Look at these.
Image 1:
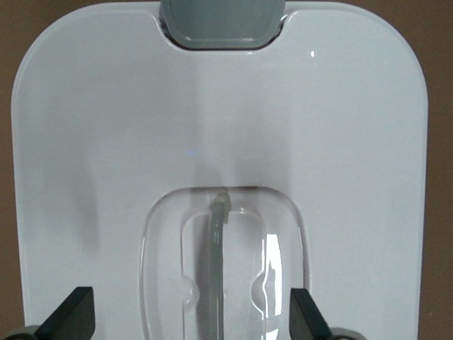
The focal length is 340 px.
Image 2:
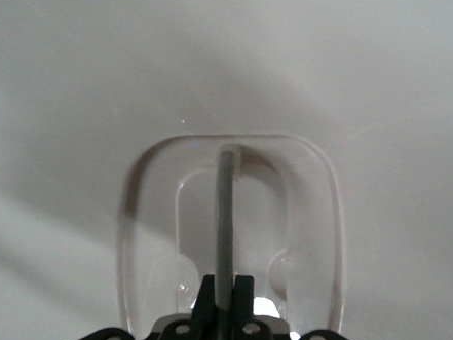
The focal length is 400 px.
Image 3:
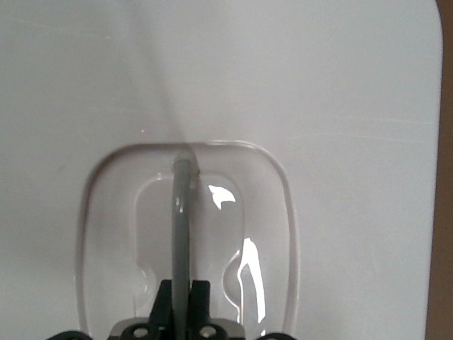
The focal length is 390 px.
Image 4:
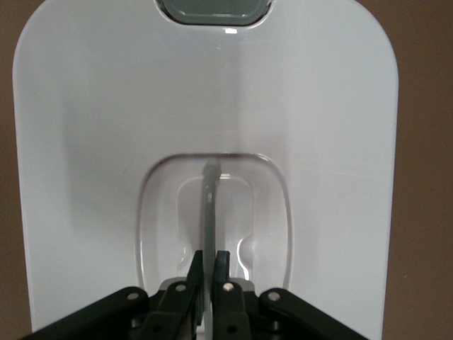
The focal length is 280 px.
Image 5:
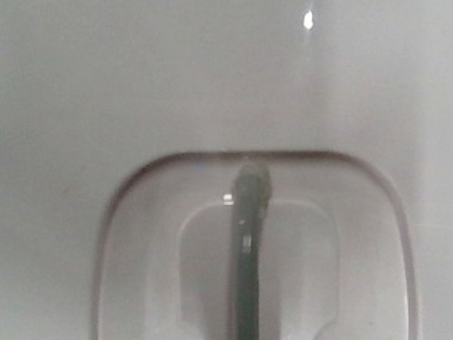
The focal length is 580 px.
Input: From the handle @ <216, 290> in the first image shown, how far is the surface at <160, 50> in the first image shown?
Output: It's about 13.7 centimetres.
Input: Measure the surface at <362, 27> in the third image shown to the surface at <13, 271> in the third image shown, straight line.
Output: Estimated: 18.6 centimetres.
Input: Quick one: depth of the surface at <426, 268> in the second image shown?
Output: Estimated at 18.1 centimetres.
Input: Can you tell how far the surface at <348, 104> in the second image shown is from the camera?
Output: The surface at <348, 104> in the second image shown sits about 17.2 centimetres away.
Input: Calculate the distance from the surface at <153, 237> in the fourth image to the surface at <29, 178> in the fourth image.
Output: I get 8.3 centimetres.
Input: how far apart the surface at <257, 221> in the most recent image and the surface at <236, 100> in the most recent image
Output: 4.0 centimetres
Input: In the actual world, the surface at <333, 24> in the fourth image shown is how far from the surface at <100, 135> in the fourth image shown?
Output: That's roughly 15.4 centimetres.
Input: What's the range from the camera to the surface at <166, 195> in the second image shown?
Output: It's about 18.3 centimetres away.
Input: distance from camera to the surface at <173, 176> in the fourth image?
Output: Somewhere near 17.7 centimetres.
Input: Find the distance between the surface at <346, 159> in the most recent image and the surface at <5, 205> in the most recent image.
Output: roughly 11.2 centimetres
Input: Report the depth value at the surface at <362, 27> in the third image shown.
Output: Estimated at 17.2 centimetres.
